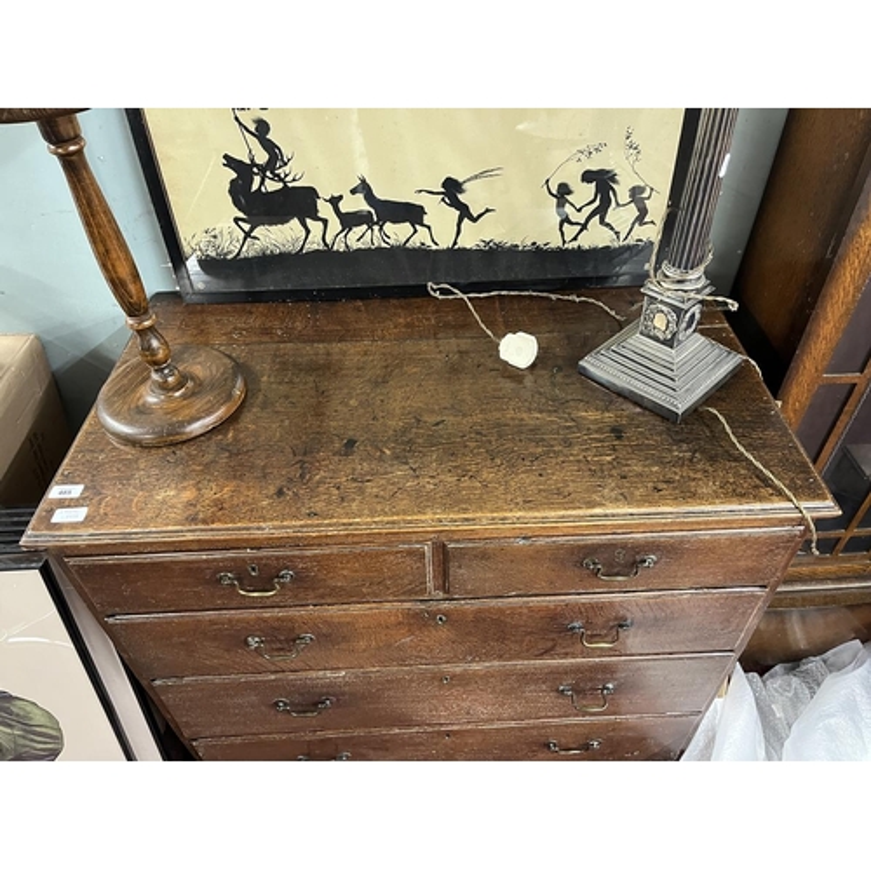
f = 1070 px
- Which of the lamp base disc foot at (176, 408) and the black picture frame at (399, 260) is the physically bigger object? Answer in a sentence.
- The black picture frame is bigger in reality.
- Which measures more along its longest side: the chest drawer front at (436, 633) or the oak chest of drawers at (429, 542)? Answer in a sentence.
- The oak chest of drawers comes out bigger.
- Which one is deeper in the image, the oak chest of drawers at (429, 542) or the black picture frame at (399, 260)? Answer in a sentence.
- I think the black picture frame.
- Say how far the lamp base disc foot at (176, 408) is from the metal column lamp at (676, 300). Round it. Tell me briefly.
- 2 ft or so.
